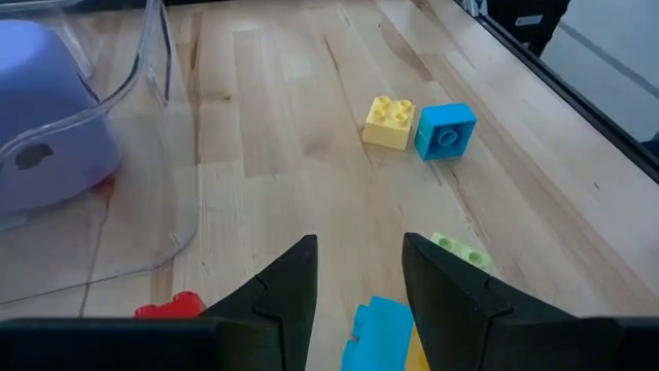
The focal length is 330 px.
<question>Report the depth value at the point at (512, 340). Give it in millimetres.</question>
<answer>51 millimetres</answer>
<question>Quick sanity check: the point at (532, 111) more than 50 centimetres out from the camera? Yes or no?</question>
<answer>no</answer>
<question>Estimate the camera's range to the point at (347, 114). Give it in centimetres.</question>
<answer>27.1 centimetres</answer>
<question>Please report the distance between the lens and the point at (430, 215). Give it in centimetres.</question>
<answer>20.9 centimetres</answer>
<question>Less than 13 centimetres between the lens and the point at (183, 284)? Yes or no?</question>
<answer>no</answer>
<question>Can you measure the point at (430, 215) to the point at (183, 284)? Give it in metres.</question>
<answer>0.149 metres</answer>
